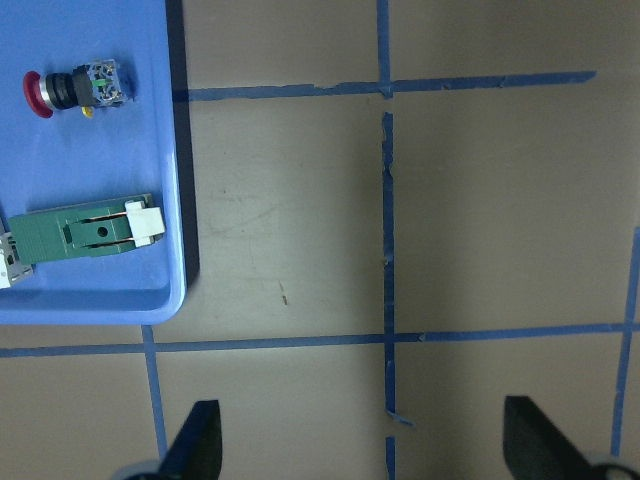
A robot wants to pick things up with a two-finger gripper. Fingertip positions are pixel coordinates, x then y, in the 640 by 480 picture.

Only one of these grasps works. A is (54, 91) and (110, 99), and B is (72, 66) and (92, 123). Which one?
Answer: B

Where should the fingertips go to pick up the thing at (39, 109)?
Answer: [[78, 57], [95, 128]]

